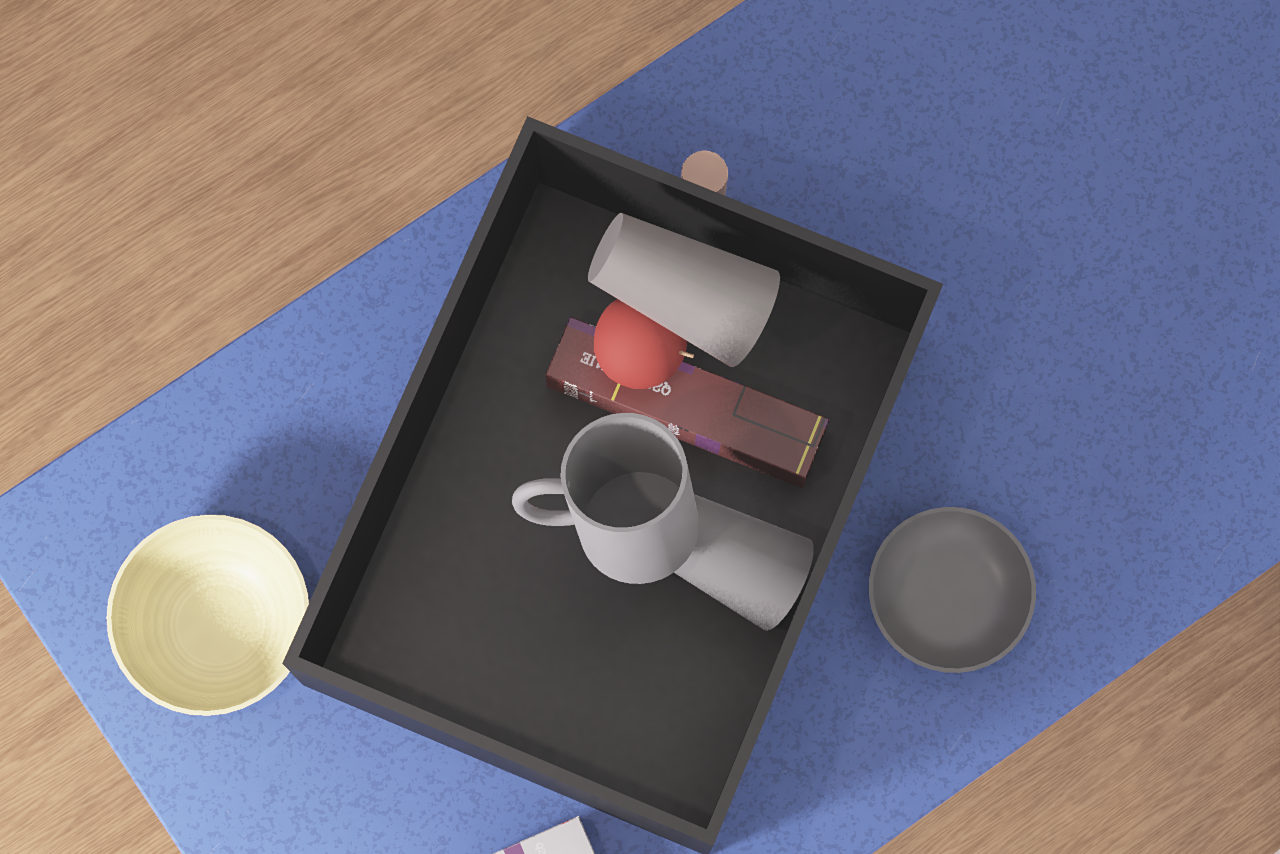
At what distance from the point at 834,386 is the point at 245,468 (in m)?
0.415

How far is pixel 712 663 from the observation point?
189.0cm

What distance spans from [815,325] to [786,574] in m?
0.202

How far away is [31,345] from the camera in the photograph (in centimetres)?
264.8

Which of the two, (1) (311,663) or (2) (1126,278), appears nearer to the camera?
(1) (311,663)

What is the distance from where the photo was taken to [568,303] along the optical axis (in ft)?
6.373

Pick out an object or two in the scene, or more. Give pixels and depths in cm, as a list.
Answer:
- box (697, 409): 188.8 cm
- bowl (952, 589): 190.1 cm

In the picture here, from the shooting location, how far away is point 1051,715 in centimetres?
188.7

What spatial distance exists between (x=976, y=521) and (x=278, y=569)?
0.479 metres

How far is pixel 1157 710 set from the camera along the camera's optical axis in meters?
2.582

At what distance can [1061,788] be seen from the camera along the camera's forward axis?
8.420ft

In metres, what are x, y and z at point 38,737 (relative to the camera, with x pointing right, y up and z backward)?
(-0.561, -0.290, -2.570)

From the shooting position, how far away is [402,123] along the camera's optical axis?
2.697 m

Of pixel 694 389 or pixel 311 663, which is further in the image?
pixel 694 389

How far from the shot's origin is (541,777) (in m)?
1.794

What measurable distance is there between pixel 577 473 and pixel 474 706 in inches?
8.29

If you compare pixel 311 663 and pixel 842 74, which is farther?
pixel 842 74

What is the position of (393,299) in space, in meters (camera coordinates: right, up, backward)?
(-0.174, 0.090, -1.945)
